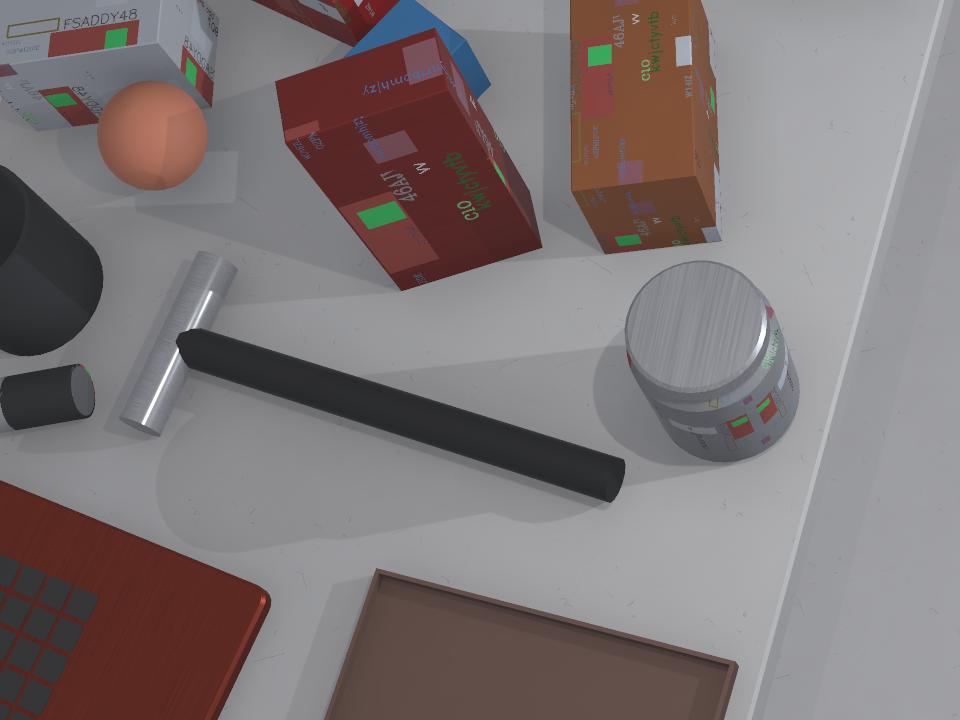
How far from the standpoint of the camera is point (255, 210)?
1.18m

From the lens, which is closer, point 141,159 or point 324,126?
point 324,126

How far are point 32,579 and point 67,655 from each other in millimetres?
53

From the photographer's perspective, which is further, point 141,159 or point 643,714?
point 141,159

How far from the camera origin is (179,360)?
1129mm

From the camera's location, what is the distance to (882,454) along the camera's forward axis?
6.219ft

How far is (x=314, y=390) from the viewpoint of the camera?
1.09 meters

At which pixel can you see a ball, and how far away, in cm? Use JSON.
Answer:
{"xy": [152, 135], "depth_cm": 114.9}

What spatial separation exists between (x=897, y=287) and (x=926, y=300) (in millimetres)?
33

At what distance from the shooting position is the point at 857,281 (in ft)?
3.44

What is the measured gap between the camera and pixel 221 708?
3.470 feet

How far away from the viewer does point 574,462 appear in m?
1.03

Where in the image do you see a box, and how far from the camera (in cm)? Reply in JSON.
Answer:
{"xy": [644, 123], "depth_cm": 103.0}

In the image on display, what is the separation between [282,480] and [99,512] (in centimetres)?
11.5

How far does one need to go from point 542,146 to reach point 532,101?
0.03 m

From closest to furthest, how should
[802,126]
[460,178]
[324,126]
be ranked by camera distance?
1. [324,126]
2. [460,178]
3. [802,126]

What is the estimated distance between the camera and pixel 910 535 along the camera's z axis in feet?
6.09

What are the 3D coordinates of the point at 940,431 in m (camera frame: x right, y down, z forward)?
(0.449, 0.070, 1.888)

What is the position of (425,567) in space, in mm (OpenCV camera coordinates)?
(-30, 114, 1059)
